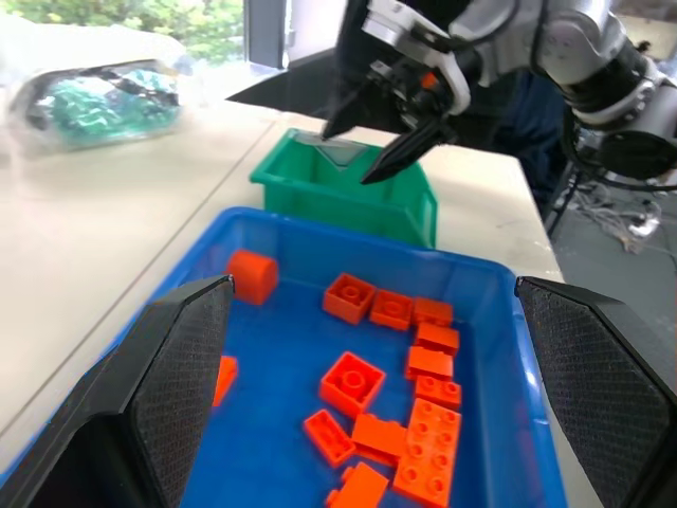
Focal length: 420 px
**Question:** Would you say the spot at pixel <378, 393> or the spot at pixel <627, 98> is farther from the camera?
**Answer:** spot at pixel <627, 98>

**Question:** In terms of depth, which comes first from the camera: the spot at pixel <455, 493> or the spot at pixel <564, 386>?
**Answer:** spot at pixel <564, 386>

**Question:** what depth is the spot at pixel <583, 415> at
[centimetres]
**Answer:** 7.6

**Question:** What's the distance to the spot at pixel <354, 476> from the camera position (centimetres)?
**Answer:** 22.1

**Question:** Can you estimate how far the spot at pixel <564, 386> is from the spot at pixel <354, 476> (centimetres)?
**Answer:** 16.9

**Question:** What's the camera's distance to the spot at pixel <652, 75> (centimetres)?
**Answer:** 33.4

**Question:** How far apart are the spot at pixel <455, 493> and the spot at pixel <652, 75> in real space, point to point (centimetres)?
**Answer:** 35.4

